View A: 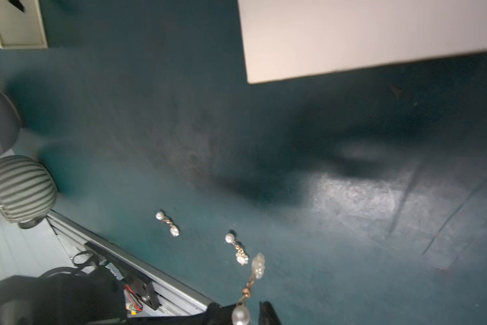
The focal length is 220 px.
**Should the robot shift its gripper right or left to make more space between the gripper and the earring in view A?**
right

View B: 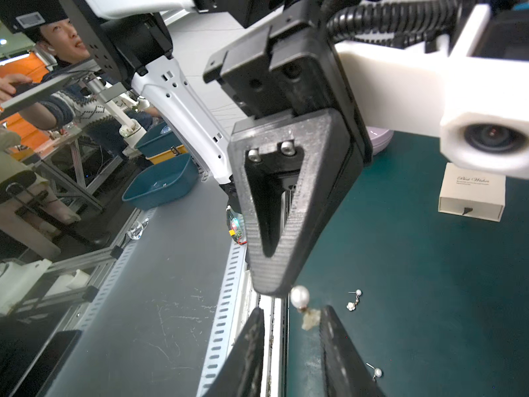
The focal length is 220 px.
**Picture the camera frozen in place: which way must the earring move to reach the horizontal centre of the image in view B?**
left

